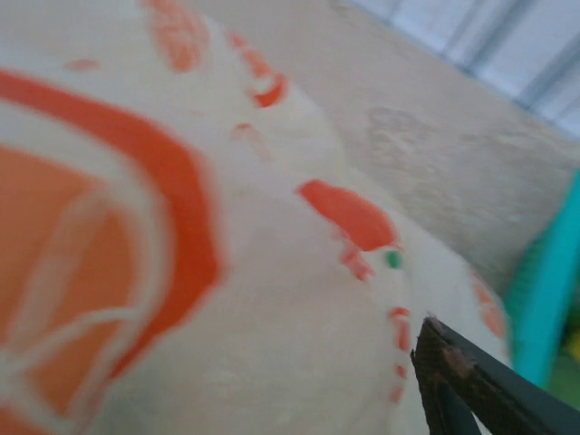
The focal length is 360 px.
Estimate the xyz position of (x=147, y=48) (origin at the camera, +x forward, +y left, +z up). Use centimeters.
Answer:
(17.5, 7.0, 8.2)

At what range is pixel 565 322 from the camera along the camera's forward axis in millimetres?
267

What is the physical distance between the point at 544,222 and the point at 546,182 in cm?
5.5

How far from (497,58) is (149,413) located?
51.8 cm

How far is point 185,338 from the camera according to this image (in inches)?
4.57

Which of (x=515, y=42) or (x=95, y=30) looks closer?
(x=95, y=30)

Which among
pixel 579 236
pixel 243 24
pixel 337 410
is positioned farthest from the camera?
pixel 243 24

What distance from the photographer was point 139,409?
0.11m

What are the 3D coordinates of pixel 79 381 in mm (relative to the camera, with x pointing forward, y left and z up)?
(104, 61, -49)

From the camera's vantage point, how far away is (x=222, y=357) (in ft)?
0.38

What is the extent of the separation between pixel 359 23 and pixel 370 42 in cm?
3.7

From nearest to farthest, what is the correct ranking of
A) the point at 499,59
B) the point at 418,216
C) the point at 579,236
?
the point at 579,236 → the point at 418,216 → the point at 499,59

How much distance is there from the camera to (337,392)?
12.4 cm

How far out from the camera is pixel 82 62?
16.5cm

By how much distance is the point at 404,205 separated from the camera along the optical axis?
0.32 m

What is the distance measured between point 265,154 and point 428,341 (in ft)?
0.48

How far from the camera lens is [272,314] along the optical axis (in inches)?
4.98

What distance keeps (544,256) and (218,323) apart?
0.612 ft

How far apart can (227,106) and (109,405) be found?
0.14 metres

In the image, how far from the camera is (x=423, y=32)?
47.2 cm

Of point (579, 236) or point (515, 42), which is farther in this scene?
point (515, 42)

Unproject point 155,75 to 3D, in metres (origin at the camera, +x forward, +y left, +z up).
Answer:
(0.176, 0.066, 0.069)
